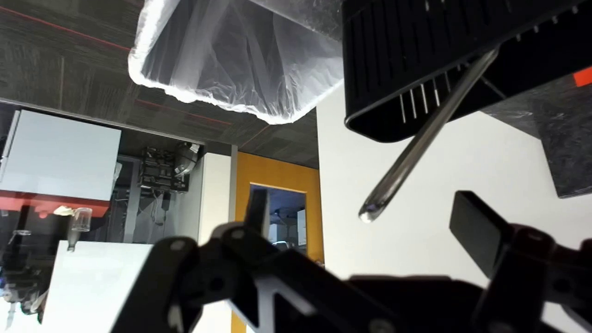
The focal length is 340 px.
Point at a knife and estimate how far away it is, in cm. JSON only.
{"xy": [426, 134], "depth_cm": 17.7}
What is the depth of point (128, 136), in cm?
257.1
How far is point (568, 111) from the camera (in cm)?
49.1
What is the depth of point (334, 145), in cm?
105.4
